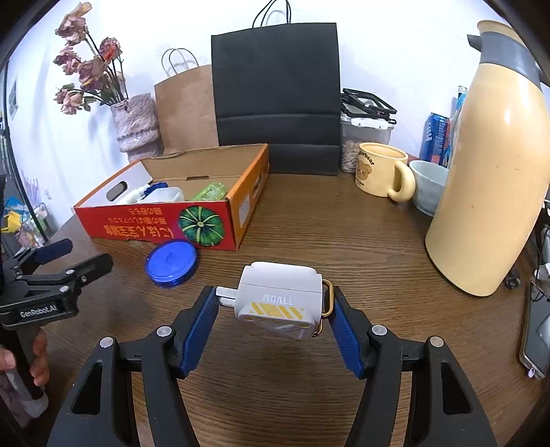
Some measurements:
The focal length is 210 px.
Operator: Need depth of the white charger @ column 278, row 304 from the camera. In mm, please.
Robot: The distance from the camera to the white charger @ column 278, row 304 is 96 mm.
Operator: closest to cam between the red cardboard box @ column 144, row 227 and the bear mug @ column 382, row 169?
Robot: Checking the red cardboard box @ column 144, row 227 against the bear mug @ column 382, row 169, the one with less depth is the red cardboard box.
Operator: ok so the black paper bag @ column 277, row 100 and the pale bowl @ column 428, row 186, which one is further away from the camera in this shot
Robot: Seen from the camera, of the black paper bag @ column 277, row 100 and the pale bowl @ column 428, row 186 the further one is the black paper bag.
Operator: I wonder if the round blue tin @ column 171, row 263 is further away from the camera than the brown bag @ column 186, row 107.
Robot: nope
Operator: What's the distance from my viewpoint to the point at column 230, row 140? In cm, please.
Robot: The point at column 230, row 140 sits 40.8 cm from the camera.
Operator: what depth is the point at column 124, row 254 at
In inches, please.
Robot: The z-distance from the camera to the point at column 124, row 254 is 10.1 in.
